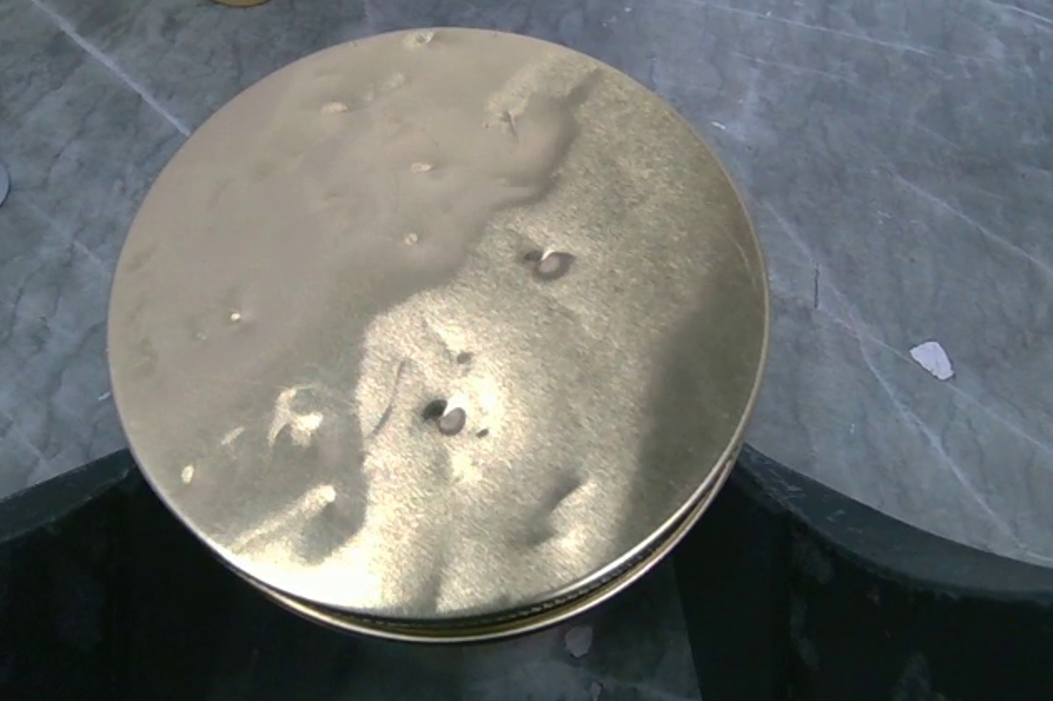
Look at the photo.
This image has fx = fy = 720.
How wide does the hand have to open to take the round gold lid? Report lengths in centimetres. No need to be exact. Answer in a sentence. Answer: Width-wise, the round gold lid comes in at 8 cm.
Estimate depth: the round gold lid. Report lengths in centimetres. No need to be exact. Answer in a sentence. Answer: The range from the camera to the round gold lid is 9 cm.
